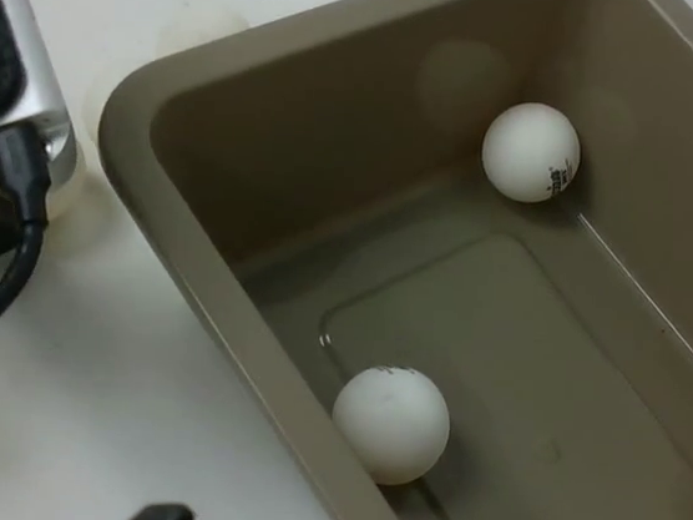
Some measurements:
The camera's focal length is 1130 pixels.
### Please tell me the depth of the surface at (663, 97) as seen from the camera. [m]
0.421 metres

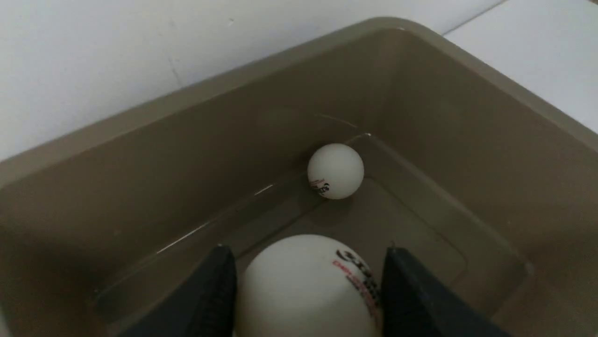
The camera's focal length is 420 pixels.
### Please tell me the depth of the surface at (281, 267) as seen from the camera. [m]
0.114 metres

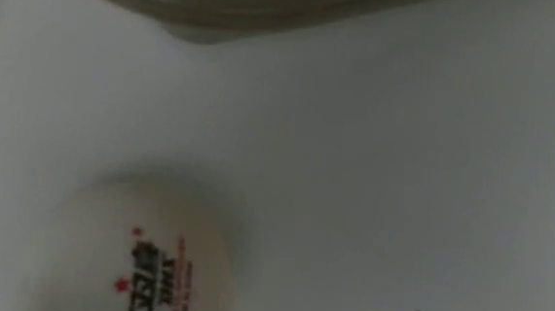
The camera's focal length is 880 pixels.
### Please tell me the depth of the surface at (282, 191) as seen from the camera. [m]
0.188 metres

